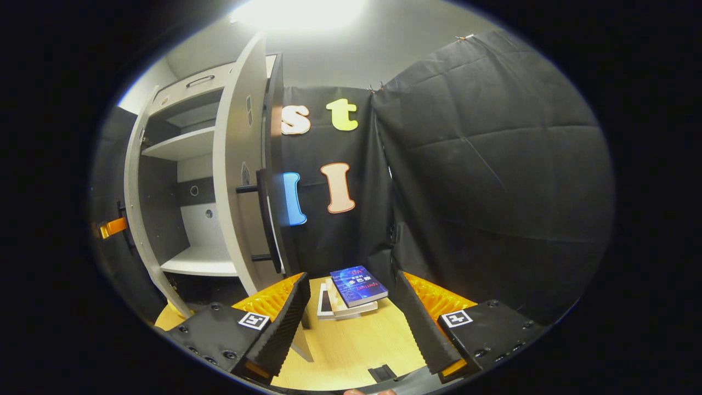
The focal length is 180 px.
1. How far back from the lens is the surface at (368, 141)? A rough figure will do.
~107 centimetres
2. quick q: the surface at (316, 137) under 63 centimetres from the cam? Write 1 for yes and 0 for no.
0
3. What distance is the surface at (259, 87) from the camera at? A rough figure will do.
~26 centimetres
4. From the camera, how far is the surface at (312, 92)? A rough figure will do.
~94 centimetres
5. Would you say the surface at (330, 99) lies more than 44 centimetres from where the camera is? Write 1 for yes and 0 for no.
1
